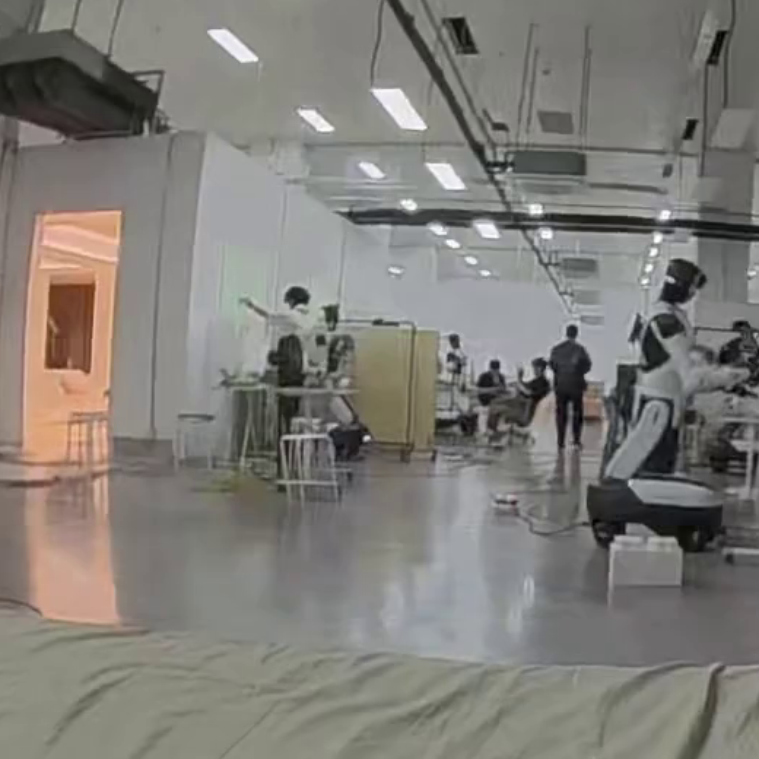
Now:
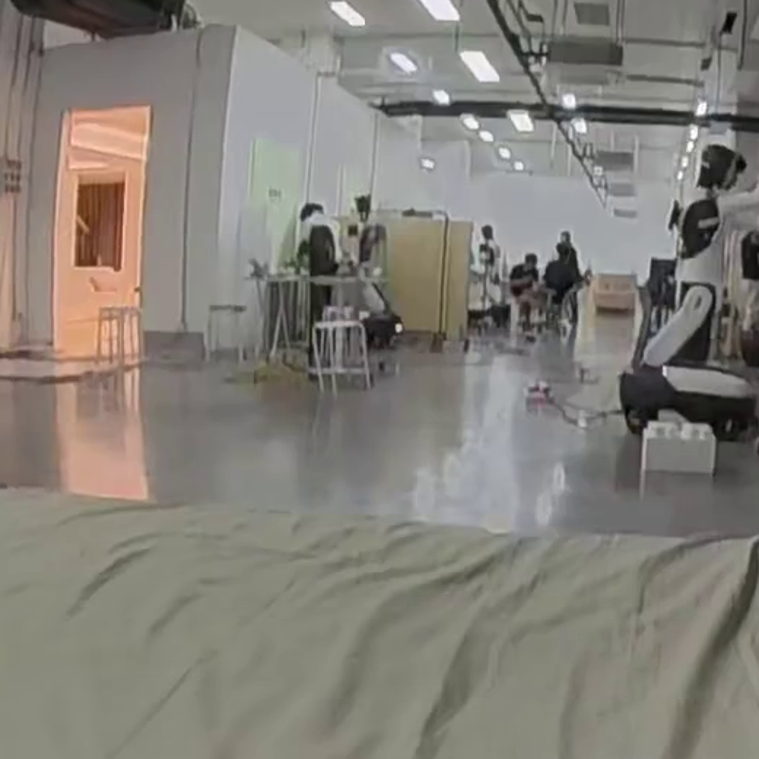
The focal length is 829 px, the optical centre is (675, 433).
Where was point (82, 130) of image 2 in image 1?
[54, 232]
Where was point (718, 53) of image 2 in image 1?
[680, 160]
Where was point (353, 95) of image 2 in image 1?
[321, 203]
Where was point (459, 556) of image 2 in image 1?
[425, 689]
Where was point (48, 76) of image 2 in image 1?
[22, 176]
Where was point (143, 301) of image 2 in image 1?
[113, 406]
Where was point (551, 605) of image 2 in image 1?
[513, 740]
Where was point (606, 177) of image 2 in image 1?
[571, 284]
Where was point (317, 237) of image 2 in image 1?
[285, 347]
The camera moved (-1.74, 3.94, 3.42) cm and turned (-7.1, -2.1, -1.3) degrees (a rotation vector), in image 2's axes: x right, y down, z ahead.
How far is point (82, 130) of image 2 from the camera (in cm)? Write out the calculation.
Same point in image 1: (54, 232)
Lens distortion: too large to triangulate
Depth by eye ≈ 602.6 cm
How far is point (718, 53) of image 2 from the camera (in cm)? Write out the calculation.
Same point in image 1: (680, 160)
Lens distortion: too large to triangulate
Depth by eye ≈ 736.2 cm
